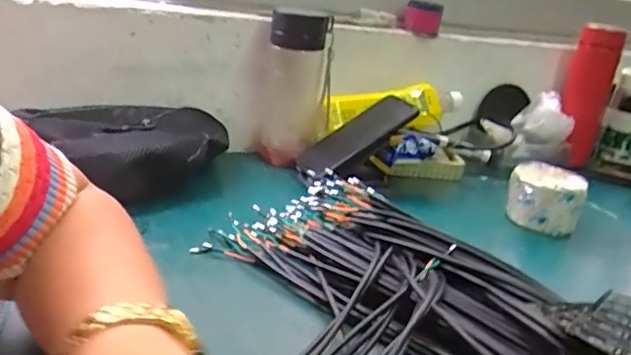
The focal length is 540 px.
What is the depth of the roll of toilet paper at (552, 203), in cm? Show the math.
Opposite edges: (508, 183), (583, 206)
Real size ≈ 9.4 cm
Apparent size = √((583 - 508)² + (206 - 183)²) = 78 px
Distance from the camera = focal length × real size / apparent size = 540 × 9.4 / 78 = 65.1 cm
